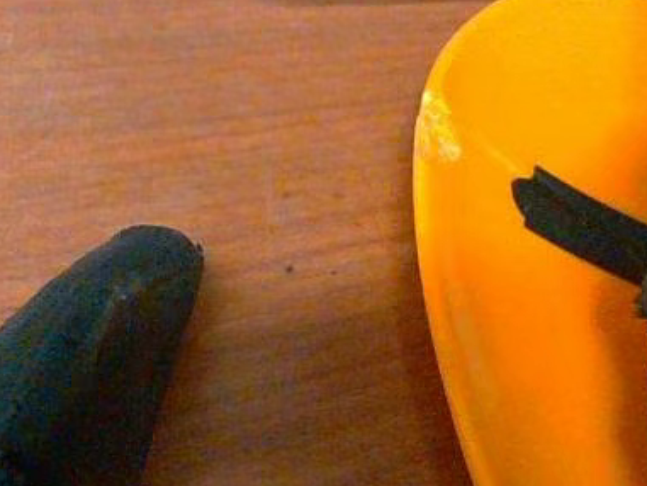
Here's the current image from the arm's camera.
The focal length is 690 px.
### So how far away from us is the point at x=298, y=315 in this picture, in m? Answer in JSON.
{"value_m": 0.114}

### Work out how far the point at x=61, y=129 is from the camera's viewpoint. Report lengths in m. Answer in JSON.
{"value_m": 0.131}

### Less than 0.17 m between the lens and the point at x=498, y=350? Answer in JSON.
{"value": true}

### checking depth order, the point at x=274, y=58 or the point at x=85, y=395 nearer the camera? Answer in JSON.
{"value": "point at x=85, y=395"}

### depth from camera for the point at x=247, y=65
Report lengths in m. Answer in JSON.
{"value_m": 0.151}

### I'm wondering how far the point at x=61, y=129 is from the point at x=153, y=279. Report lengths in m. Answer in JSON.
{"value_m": 0.058}

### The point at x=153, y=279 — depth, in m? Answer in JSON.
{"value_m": 0.087}

